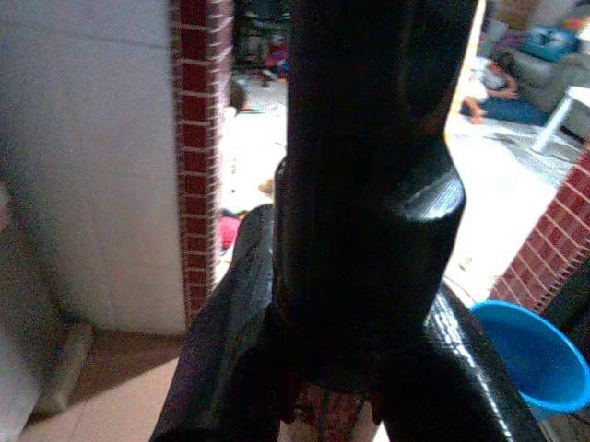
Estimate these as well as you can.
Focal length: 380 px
Q1. From where this photo was taken, how far away is pixel (208, 25) in millimetres? Digits only.
A1. 533

Q2. am i right that pixel (223, 22) is further from camera than pixel (509, 317)
True or false?
A2. False

Q3. distance camera pixel (210, 309)
(in millimetres) Digits only.
A3. 65

Q4. Guess how far pixel (253, 212) is from the lens. (in millimetres) Digits only.
A4. 88

